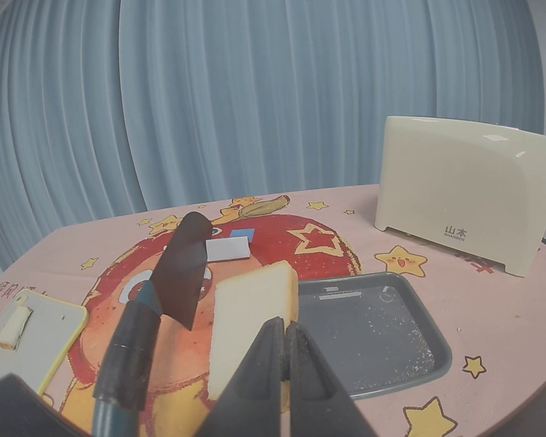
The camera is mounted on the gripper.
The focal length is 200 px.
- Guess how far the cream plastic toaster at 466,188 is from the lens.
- That's 15.7 cm.
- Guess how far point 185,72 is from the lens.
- That's 76.6 cm.
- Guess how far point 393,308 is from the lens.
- That's 14.2 cm.
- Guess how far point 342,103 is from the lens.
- That's 79.8 cm.
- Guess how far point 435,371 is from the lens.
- That's 8.6 cm.
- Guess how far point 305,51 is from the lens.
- That's 71.6 cm.
